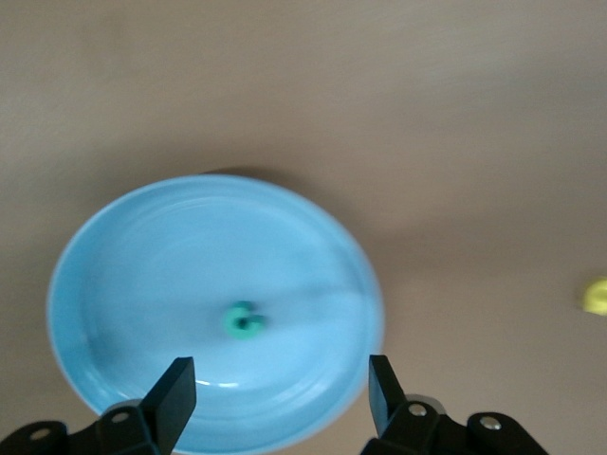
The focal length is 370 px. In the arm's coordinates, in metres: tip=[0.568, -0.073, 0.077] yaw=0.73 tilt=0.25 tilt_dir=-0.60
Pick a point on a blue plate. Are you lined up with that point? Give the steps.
Blue plate: at (224, 270)
Going straight down, the gripper lands at: (282, 286)
Gap right in the picture ≈ -0.037 m
Gap up in the picture ≈ 0.013 m
Picture right, in the arm's axes = (cos(yaw), sin(yaw)) = (cos(0.73), sin(0.73)) = (0.745, 0.667)
Picture up, in the arm's axes = (-sin(yaw), cos(yaw)) = (-0.667, 0.745)
Move = gap right * picture right + gap up * picture up = -0.037 * (0.745, 0.667) + 0.013 * (-0.667, 0.745) = (-0.036, -0.015) m
Goal = tip + move = (0.568, -0.073) + (-0.036, -0.015) = (0.532, -0.088) m
Length of the move = sqrt((-0.036)^2 + (-0.015)^2) = 0.039 m
Lined up (within 0.02 m)? 0.039 >= 0.02, so no
